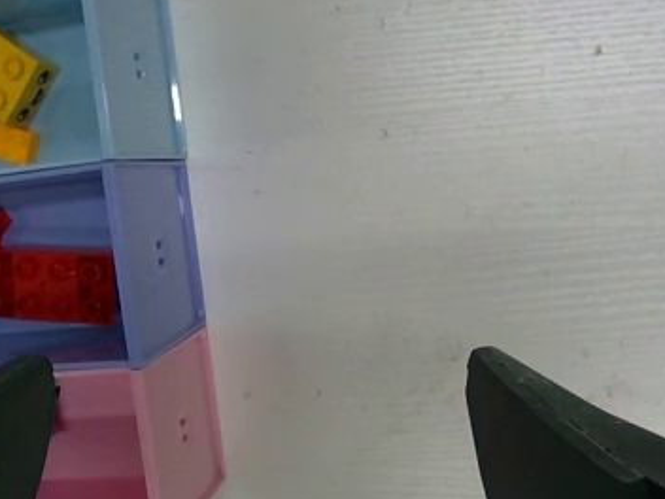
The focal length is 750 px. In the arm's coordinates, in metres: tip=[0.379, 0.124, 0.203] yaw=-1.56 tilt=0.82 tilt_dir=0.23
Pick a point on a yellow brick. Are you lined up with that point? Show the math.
Yellow brick: pixel (2, 76)
Where the gripper would land if it went straight down: (367, 281)
Gap right in the picture ~ -0.152 m
Gap up in the picture ~ 0.090 m
Picture right, in the arm's axes = (cos(yaw), sin(yaw)) = (cos(-1.56), sin(-1.56)) = (0.011, -1.000)
Picture up, in the arm's axes = (-sin(yaw), cos(yaw)) = (1.000, 0.011)
Move = gap right * picture right + gap up * picture up = -0.152 * (0.011, -1.000) + 0.090 * (1.000, 0.011) = (0.088, 0.153) m
New position = tip + move = (0.379, 0.124) + (0.088, 0.153) = (0.467, 0.277) m
Distance to move = sqrt(0.088**2 + 0.153**2) = 0.177 m
Lined up (within 0.02 m)? 0.177 >= 0.02, so no
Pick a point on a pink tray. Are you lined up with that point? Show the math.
Pink tray: pixel (119, 435)
Where the gripper would land if it went straight down: (367, 281)
Gap right in the picture ~ -0.117 m
Gap up in the picture ~ -0.074 m
Picture right, in the arm's axes = (cos(yaw), sin(yaw)) = (cos(-1.56), sin(-1.56)) = (0.011, -1.000)
Picture up, in the arm's axes = (-sin(yaw), cos(yaw)) = (1.000, 0.011)
Move = gap right * picture right + gap up * picture up = -0.117 * (0.011, -1.000) + (-0.074) * (1.000, 0.011) = (-0.075, 0.116) m
New position = tip + move = (0.379, 0.124) + (-0.075, 0.116) = (0.304, 0.240) m
Distance to move = sqrt((-0.075)**2 + 0.116**2) = 0.138 m
Lined up (within 0.02 m)? 0.138 >= 0.02, so no
